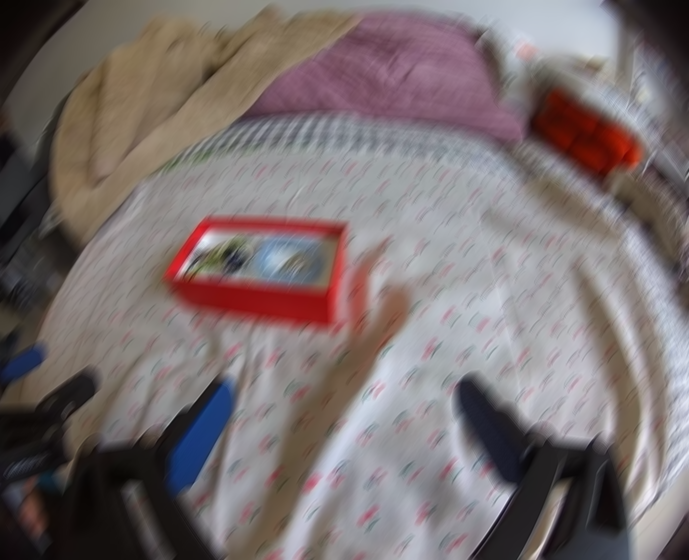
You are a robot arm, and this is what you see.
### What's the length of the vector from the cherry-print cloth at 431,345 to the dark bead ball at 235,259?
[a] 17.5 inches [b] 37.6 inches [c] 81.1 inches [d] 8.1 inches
d

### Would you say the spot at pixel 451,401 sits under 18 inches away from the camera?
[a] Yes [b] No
a

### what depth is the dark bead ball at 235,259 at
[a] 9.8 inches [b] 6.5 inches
a

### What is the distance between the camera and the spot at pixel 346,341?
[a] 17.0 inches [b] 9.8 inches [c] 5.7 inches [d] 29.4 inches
b

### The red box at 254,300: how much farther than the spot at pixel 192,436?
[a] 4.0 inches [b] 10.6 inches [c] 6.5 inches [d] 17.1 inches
c

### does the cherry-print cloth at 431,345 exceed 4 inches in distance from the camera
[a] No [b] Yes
b

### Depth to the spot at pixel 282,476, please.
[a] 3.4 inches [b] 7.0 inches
b

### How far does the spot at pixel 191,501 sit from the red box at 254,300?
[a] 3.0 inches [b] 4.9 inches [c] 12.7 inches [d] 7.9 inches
d

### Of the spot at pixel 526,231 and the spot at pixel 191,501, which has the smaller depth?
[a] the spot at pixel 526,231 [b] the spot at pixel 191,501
b

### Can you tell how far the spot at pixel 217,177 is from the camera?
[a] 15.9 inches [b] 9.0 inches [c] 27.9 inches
a

